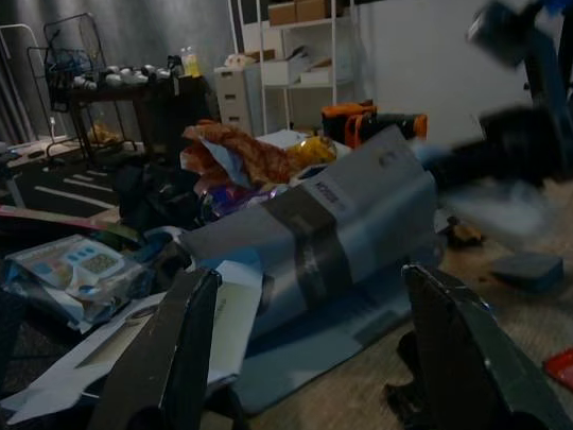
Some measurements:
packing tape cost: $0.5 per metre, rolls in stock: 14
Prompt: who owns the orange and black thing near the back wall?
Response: i can't tell who owns it from a photo.

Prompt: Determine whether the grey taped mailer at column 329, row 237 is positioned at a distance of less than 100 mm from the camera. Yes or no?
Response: No

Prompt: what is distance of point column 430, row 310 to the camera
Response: 94 mm

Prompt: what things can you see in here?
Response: there's a long grey package with a dark band, crumpled orange and yellow wrappers, a plastic bag with a small device in it, papers, a white shelf with boxes, a drawer unit and a cluttered table.

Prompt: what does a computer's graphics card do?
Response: it handles the work of drawing images and video for the screen.

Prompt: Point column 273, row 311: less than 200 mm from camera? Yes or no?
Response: No

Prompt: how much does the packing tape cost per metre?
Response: $0.5 per metre

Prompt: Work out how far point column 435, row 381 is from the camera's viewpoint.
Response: 89 mm

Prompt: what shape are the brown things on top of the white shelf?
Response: boxy, rectangular

